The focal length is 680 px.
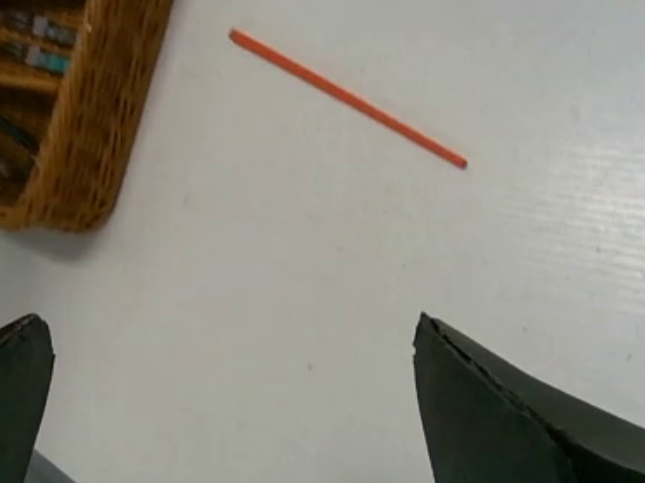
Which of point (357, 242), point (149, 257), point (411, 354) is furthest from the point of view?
point (149, 257)

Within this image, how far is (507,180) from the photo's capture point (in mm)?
308

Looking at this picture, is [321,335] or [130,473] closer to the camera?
[321,335]

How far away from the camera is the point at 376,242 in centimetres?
34.0

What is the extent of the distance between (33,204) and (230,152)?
0.132 m

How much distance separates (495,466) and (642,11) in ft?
0.821

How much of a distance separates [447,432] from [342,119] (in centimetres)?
26.1

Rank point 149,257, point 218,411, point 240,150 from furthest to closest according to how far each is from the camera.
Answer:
1. point 149,257
2. point 240,150
3. point 218,411

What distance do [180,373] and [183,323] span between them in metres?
0.030

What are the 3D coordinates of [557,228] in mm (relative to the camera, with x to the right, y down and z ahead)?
(97, -5, 291)

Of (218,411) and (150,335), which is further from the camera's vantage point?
(150,335)

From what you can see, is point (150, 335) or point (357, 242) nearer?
point (357, 242)

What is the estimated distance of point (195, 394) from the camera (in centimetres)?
39.0

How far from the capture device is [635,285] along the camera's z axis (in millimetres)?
270

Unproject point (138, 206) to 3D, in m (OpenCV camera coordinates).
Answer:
(-0.126, -0.024, 0.454)

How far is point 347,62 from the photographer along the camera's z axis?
0.373m

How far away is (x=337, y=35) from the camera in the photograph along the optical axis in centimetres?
38.1

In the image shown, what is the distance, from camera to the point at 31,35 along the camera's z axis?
571mm

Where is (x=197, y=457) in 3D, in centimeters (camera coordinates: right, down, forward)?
(-7.2, 12.4, 38.0)

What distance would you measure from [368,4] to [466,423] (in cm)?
30.3

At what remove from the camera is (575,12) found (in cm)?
30.6

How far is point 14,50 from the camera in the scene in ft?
1.925

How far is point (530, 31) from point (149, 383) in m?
0.291
